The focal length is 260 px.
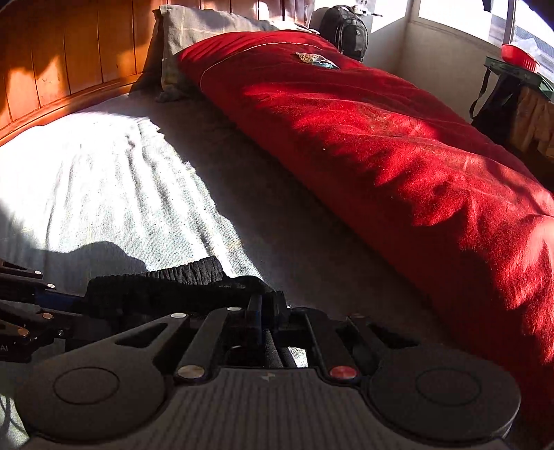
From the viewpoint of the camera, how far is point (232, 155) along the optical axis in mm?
384

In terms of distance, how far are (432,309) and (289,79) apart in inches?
16.19

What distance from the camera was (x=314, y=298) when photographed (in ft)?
0.741

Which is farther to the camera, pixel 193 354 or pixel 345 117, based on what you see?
pixel 345 117

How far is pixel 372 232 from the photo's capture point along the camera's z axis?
0.240 metres

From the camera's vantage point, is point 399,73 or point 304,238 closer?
point 304,238

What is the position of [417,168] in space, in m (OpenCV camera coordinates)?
(0.152, -0.072, 0.226)

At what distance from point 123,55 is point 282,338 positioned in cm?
97.9

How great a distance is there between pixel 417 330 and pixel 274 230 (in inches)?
7.13

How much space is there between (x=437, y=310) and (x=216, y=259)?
0.221 meters

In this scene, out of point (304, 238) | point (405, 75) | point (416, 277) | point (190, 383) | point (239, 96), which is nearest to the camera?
point (190, 383)

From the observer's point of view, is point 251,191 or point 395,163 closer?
point 395,163

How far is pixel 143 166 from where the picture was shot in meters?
0.355

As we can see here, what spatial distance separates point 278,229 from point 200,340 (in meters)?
0.214

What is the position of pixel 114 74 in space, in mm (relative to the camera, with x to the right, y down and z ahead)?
(-534, -564, 636)

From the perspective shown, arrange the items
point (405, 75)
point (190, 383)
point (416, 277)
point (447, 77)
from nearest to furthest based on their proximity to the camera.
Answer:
point (190, 383)
point (416, 277)
point (447, 77)
point (405, 75)

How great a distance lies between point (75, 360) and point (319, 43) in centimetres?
86.4

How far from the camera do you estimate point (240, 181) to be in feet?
1.106

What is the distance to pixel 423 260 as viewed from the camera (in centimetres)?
20.1

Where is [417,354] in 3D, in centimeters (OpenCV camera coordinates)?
(4.3, 3.4, 6.1)

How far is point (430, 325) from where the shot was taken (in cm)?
20.4

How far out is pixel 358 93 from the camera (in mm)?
357

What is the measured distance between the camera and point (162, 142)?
413mm
